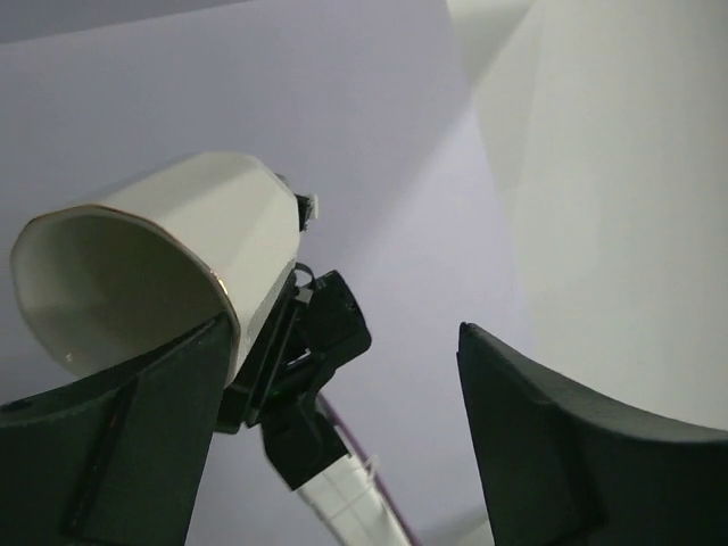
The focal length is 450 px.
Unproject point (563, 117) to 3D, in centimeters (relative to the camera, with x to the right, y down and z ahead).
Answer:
(43.5, -34.2, 95.4)

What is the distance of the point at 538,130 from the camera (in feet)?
3.075

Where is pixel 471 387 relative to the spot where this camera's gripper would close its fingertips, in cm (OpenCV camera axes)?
(3.8, 1.5, -1.9)

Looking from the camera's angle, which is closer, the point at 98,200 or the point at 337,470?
the point at 98,200

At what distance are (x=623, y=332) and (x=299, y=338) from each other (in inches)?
35.70

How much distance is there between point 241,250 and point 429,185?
2.229 ft

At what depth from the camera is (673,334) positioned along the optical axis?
102.3 cm

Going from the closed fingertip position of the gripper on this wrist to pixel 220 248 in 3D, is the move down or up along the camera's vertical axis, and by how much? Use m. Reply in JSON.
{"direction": "up", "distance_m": 0.027}

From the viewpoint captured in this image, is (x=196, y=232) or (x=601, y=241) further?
(x=601, y=241)

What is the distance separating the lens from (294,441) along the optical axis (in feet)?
1.125

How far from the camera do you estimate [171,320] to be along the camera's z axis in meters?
0.203

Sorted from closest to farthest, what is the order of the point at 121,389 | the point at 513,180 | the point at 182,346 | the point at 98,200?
the point at 121,389
the point at 182,346
the point at 98,200
the point at 513,180

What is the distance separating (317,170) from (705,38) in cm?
103.5

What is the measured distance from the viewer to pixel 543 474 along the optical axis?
0.257 feet

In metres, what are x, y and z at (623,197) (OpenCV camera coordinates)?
(0.588, -0.177, 0.992)

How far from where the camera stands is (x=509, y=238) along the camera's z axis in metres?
0.851

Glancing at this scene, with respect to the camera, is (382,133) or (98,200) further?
(382,133)

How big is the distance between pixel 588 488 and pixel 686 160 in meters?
1.259

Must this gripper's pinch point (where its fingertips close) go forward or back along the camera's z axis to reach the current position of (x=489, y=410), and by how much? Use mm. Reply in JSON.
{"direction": "back", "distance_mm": 38}

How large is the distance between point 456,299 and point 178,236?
0.728 m

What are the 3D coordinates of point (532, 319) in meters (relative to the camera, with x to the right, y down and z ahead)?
(0.356, 0.090, 0.926)

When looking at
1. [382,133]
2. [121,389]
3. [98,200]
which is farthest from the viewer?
[382,133]

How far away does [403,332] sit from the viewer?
0.789m

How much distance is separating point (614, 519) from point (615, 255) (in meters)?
1.068

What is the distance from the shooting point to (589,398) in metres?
0.084

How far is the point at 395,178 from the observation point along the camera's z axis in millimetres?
781

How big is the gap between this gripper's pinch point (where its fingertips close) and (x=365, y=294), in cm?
61.8
